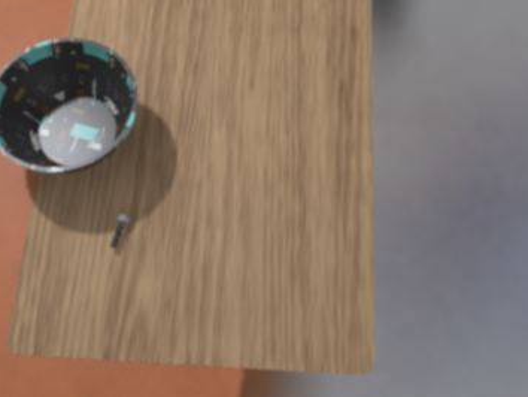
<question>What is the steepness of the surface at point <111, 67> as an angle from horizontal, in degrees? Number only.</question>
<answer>67</answer>
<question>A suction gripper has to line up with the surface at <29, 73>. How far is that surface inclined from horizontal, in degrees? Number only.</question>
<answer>65</answer>
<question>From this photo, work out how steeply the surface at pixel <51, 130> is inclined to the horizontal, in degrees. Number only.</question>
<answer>0</answer>
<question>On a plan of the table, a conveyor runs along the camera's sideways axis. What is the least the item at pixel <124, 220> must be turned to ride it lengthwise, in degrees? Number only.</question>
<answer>75</answer>
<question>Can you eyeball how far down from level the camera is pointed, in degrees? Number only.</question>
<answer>67</answer>
